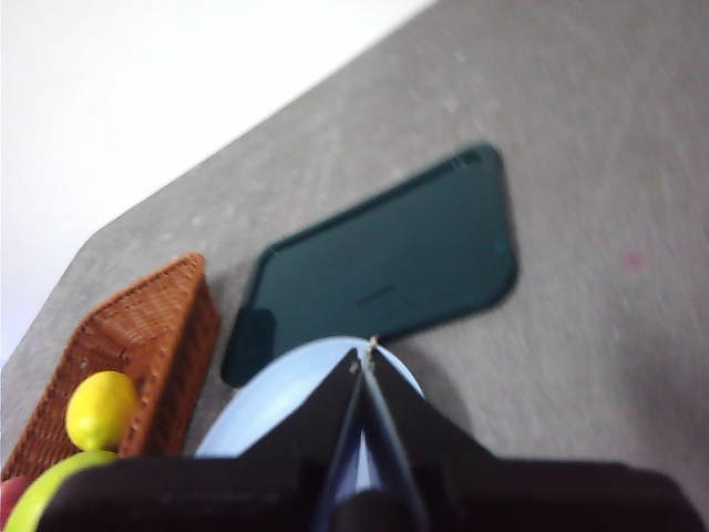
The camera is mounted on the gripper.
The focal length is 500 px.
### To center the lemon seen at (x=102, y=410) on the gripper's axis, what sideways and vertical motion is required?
Left by 21.3 cm; down by 18.7 cm

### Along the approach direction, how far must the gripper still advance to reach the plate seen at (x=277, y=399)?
19.7 cm

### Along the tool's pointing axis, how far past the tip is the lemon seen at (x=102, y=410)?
23.5 cm

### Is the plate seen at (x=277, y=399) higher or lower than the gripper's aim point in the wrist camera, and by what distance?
Down by 14.9 cm

